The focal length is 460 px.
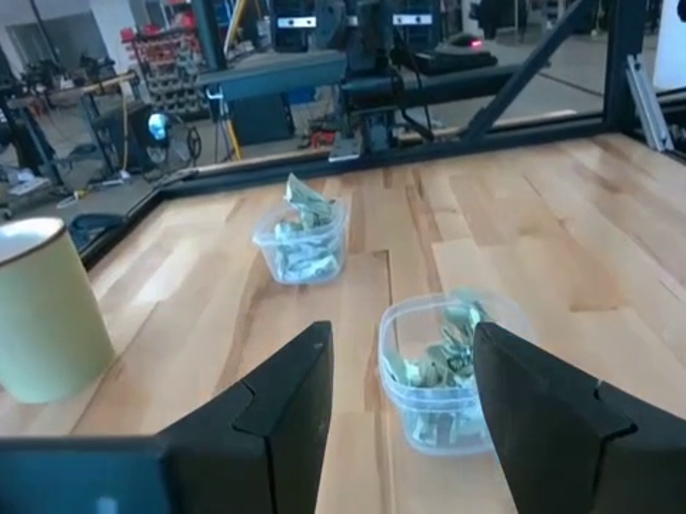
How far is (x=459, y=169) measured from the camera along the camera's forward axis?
0.46 metres

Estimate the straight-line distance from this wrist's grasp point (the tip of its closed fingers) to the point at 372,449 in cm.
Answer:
13.9

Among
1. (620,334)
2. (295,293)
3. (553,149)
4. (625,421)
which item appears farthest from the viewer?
(553,149)

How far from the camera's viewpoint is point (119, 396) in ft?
0.96

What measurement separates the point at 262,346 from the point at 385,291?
0.300 ft

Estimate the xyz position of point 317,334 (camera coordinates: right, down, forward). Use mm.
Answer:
(-5, 17, 99)

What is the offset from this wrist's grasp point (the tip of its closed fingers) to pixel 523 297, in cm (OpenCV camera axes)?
(10.1, 0.6, 18.2)

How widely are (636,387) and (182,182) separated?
0.53 m

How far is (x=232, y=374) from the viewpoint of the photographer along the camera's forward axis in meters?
0.29

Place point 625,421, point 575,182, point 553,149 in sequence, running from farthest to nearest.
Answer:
point 553,149 → point 575,182 → point 625,421

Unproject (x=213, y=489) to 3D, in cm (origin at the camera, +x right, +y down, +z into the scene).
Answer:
(-1.2, 2.1, 4.2)

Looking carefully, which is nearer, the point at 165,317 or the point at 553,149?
the point at 165,317

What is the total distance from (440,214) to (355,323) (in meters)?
0.14

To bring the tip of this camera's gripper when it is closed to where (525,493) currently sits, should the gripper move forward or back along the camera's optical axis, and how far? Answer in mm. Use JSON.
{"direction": "back", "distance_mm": 30}

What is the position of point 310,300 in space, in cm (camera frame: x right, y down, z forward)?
(-2.3, 3.1, 33.5)

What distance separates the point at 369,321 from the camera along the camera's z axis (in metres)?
0.30

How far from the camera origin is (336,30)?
0.64 meters

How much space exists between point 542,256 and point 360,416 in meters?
0.17

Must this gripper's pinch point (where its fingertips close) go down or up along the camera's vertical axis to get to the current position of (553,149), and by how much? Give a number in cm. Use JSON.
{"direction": "up", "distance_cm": 13.1}

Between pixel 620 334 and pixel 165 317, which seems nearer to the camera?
pixel 620 334

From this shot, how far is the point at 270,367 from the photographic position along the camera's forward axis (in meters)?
0.08

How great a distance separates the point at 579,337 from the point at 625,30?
1.678 ft

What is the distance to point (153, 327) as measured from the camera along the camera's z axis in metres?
0.35

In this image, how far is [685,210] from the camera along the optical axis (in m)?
0.33

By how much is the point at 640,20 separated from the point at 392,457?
63.0 centimetres

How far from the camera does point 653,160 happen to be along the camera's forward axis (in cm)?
40.9
